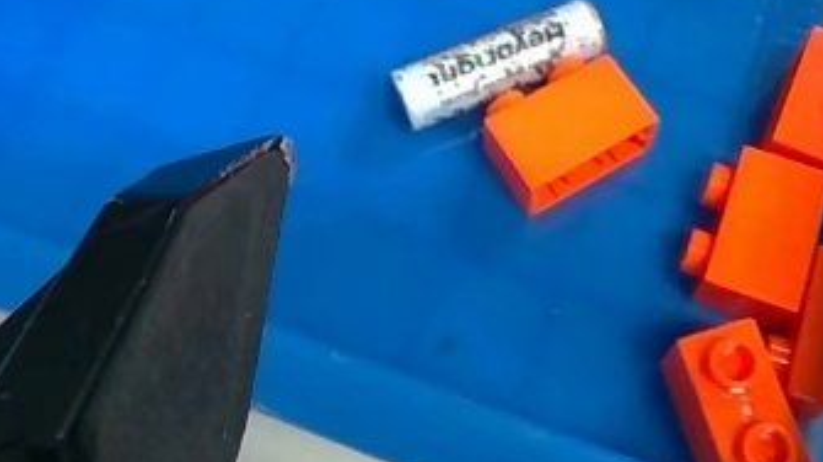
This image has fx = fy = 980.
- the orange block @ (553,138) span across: 0.02 meters
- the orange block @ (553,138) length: 0.03 meters
